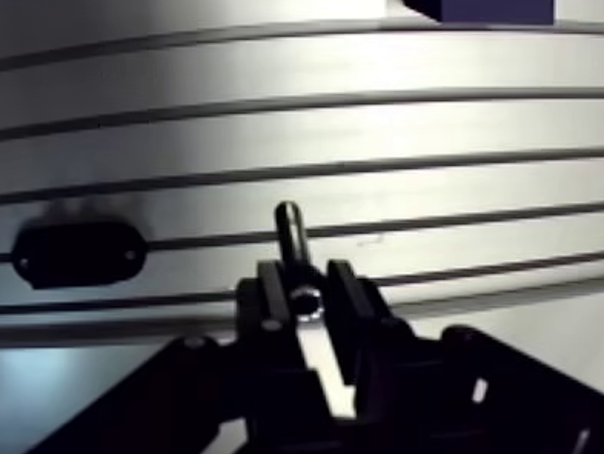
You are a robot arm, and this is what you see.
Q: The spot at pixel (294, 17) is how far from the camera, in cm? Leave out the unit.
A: 36.0
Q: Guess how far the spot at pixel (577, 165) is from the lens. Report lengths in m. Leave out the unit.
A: 0.441
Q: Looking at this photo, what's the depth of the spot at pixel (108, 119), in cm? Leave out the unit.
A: 37.9
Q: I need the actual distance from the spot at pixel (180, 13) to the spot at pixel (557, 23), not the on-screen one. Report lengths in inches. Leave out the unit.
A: 10.6
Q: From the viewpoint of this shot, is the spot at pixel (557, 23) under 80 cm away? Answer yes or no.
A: yes
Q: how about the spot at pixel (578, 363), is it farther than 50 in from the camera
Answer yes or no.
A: no
